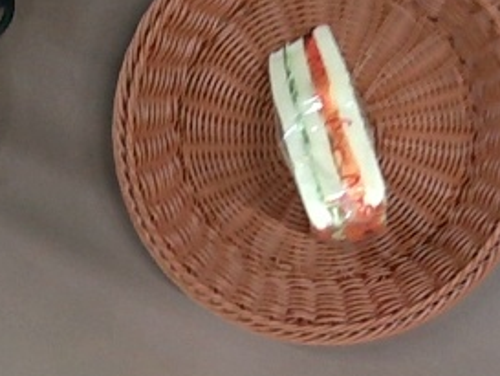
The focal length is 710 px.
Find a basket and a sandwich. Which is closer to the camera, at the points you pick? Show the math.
Basket: at (198, 184), depth: about 53.8 cm
Sandwich: at (325, 138), depth: about 44.3 cm
Compare the depths: 44.3 < 53.8
Closer: sandwich
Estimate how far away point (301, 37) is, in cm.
49.8
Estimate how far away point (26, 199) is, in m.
0.568
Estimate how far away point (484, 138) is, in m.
0.503
